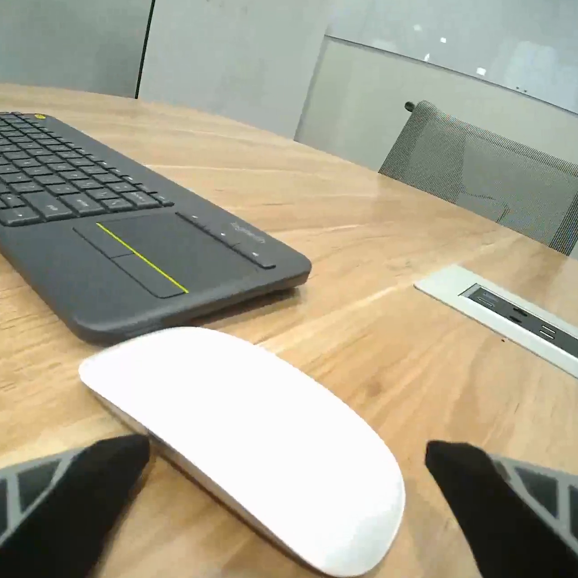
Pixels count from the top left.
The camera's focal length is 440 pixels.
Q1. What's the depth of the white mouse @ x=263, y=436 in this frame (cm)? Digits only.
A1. 12.0

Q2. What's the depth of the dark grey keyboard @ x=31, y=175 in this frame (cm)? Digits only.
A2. 25.2

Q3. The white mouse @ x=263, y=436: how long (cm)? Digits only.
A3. 10.5

